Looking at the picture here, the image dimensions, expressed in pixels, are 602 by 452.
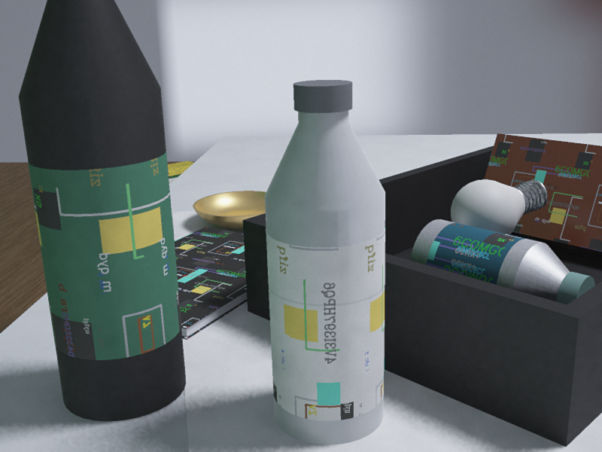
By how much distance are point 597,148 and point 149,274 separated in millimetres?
429

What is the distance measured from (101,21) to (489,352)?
0.905ft

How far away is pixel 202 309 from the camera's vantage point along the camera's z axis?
0.537 meters

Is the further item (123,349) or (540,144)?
(540,144)

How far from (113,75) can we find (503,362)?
26.1cm

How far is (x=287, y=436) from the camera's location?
0.393 metres

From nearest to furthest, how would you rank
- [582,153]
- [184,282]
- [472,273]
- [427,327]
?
1. [427,327]
2. [472,273]
3. [184,282]
4. [582,153]

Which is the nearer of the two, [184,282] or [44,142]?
[44,142]

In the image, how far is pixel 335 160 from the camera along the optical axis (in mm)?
348

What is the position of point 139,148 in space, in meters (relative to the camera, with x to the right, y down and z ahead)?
(-0.086, -0.042, 0.377)

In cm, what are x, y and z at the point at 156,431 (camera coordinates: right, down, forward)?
(-8.3, 11.7, 40.2)

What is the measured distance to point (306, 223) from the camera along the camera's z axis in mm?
348

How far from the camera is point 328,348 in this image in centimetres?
36.6

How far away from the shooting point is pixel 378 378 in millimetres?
389

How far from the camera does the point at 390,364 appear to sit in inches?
17.92

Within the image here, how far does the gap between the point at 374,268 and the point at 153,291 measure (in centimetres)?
12.8

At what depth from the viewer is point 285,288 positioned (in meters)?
0.366
